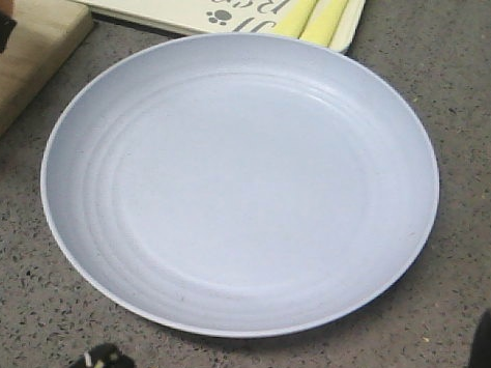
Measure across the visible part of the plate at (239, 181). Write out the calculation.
Real span: about 22.1 cm
Opposite edges: (41, 185), (438, 185)
Apparent span = 438 - 41 = 397 px
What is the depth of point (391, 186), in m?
0.32
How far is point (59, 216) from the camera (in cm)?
27.3
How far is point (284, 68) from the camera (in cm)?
36.3
